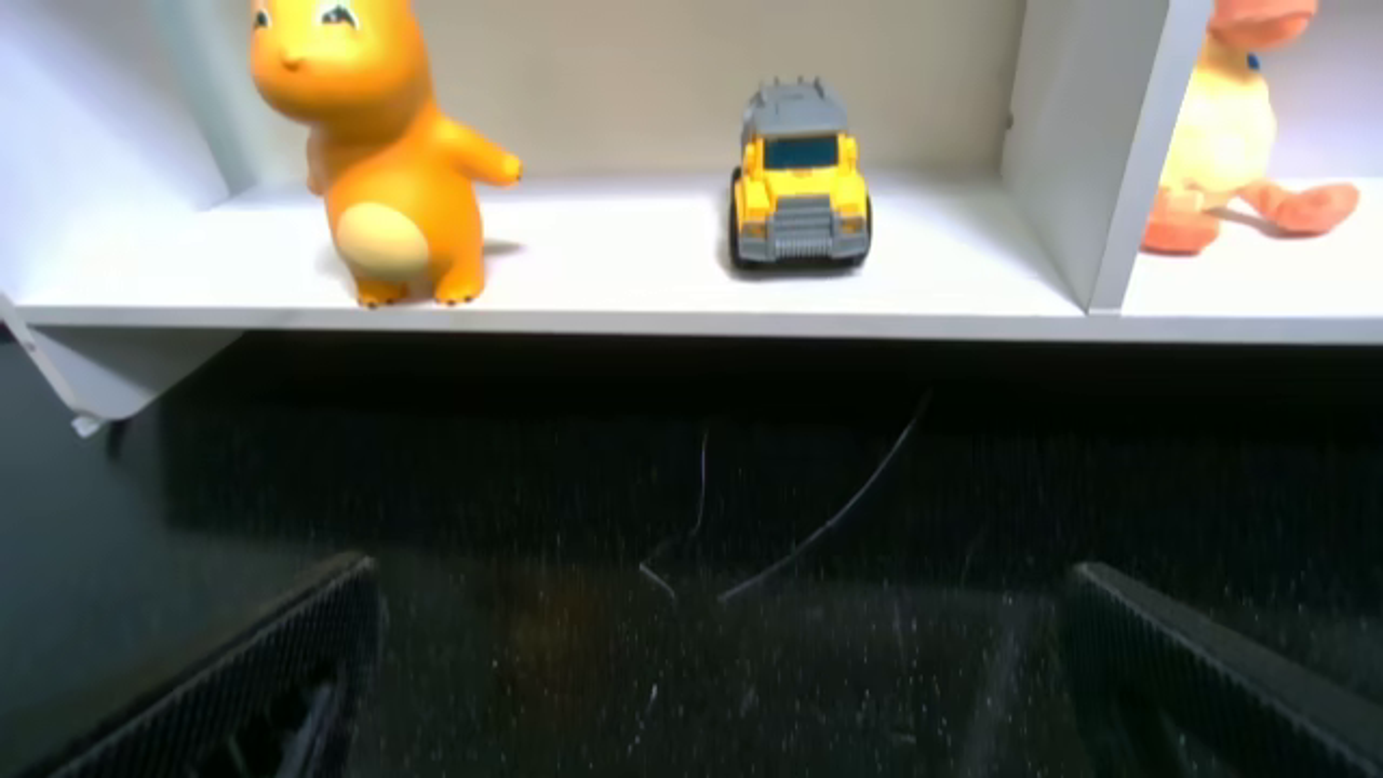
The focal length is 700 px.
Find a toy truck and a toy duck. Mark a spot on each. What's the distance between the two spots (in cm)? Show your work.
Toy truck: at (800, 208), depth ≈ 30.2 cm
Toy duck: at (1226, 122), depth ≈ 30.0 cm
Offset in the image plane ≈ 18.8 cm
Depth offset = 30.2 - 30.0 = 0.2 cm
Distance = √(offset in the image plane² + depth offset²) = √(18.8² + 0.2²) = 18.8 cm
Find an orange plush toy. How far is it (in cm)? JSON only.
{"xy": [338, 52], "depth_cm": 25.4}
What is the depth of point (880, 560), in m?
0.301
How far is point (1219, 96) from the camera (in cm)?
30.0
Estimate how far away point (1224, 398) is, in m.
0.377
